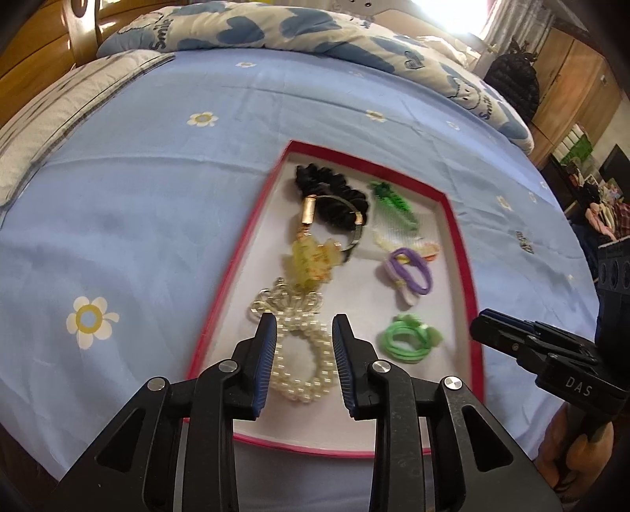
1. Which one is more distant from the lens: the blue flowered bedsheet located at (138, 205) or the spot at pixel (255, 398)?
The blue flowered bedsheet located at (138, 205).
2. How far from the camera would you say the spot at pixel (434, 109) is in mm?
568 mm.
3. If you stretched a string from the blue flowered bedsheet located at (138, 205) straight to the spot at pixel (343, 284), how long would it be in mm?
210 mm.
4. Depth to the spot at pixel (166, 238), please. Report lengths in mm.
186 mm.
